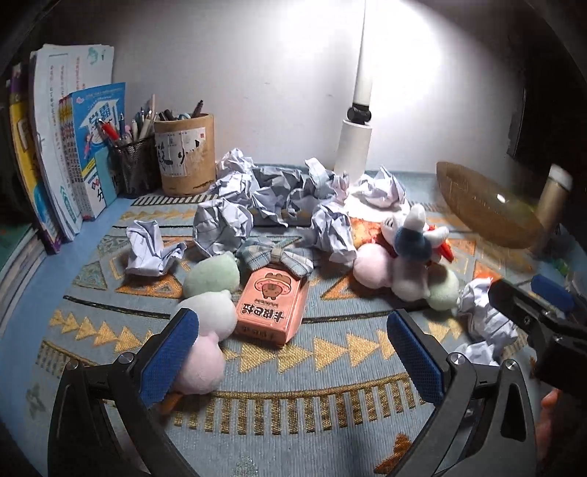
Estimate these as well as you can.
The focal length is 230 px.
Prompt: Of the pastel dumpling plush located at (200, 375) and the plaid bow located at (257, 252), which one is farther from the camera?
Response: plaid bow

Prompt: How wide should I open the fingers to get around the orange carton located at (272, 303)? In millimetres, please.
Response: 48

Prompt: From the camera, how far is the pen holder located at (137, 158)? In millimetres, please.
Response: 292

